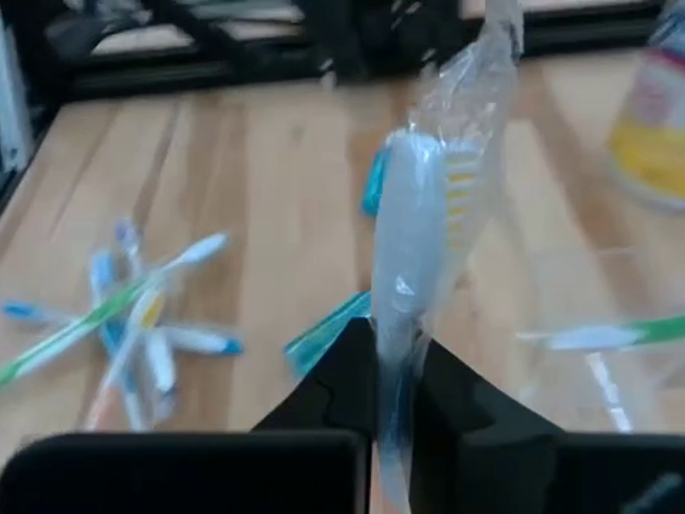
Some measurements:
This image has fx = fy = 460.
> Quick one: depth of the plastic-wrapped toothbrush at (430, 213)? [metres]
roughly 0.073 metres
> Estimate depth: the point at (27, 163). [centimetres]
roughly 46.1 centimetres
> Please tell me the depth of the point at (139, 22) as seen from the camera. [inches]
roughly 24.1 inches
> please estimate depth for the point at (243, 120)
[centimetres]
roughly 47.9 centimetres
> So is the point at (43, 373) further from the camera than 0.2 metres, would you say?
yep
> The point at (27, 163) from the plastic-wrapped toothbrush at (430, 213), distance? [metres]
roughly 0.518 metres
